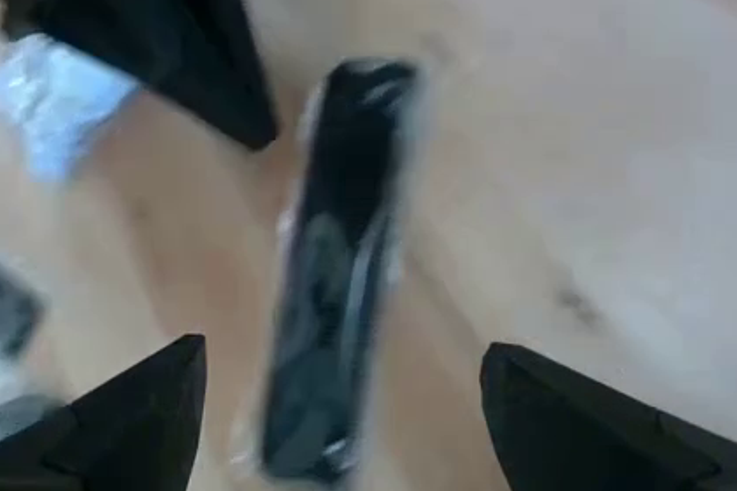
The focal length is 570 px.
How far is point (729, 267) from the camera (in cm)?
12.1
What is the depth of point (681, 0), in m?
0.14
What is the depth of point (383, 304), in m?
0.15
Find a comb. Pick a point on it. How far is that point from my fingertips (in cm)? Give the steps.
Where the fingertips would meet: pixel (346, 358), depth ≈ 10.9 cm
Comb: pixel (336, 260), depth ≈ 16.4 cm
Ahead = object depth − fingertip depth = 16.4 − 10.9 = 5.5 cm
Right of the fingertips ≈ 0.2 cm
Down from the fingertips ≈ -1.9 cm
Distance = √(ahead² + right² + down²) = √(5.5² + 0.2² + (-1.9)²) = 5.8 cm
